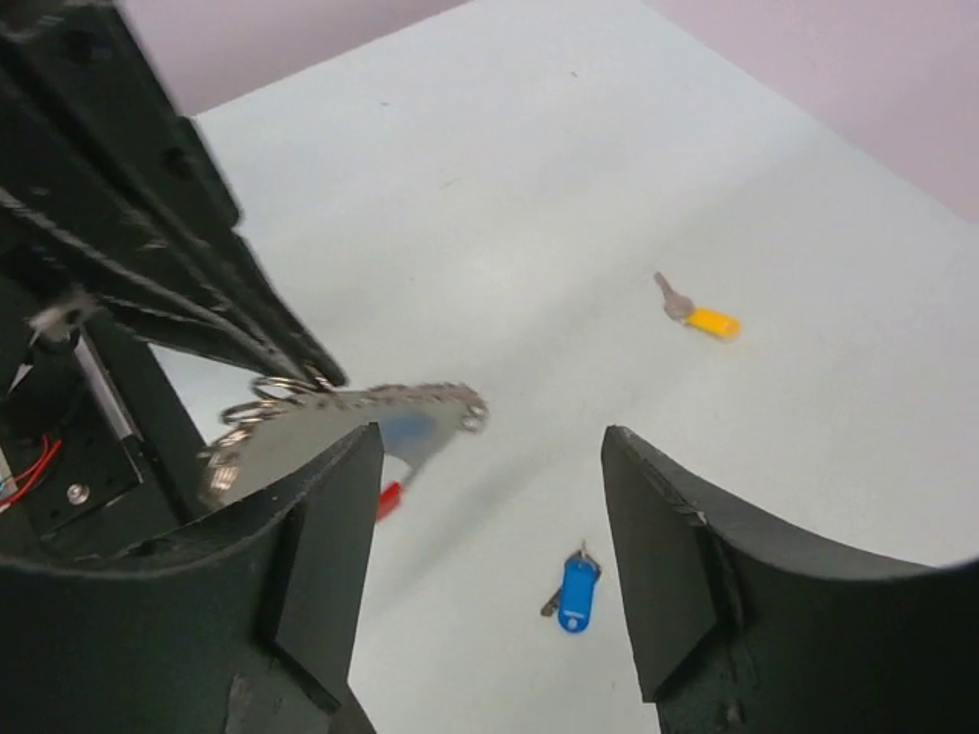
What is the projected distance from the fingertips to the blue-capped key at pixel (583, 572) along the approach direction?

About 2.7 in.

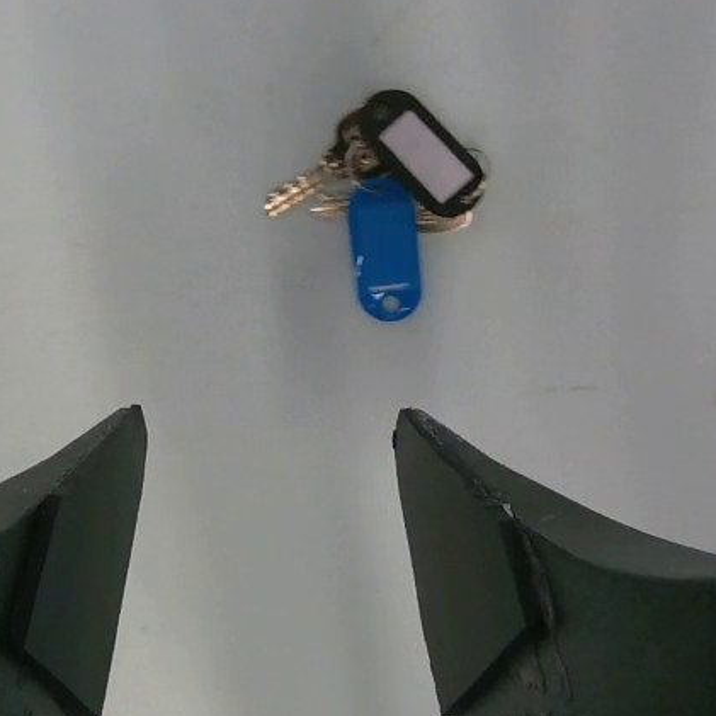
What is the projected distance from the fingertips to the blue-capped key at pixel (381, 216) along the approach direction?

About 3.6 in.

